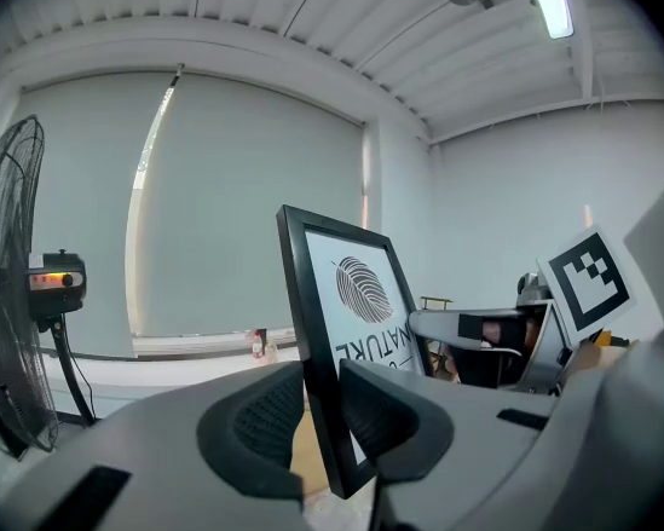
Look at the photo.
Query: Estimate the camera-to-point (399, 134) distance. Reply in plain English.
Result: Relative to the camera, point (399, 134) sits at a depth of 2.03 meters.
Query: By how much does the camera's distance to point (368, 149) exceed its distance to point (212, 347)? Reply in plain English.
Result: The extra depth of point (368, 149) over point (212, 347) is 0.68 meters.
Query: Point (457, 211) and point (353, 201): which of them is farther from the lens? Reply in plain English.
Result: Of point (457, 211) and point (353, 201), the one with the larger depth is point (457, 211).
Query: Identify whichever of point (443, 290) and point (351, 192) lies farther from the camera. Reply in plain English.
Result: Seen from the camera, of point (443, 290) and point (351, 192) the further one is point (443, 290).
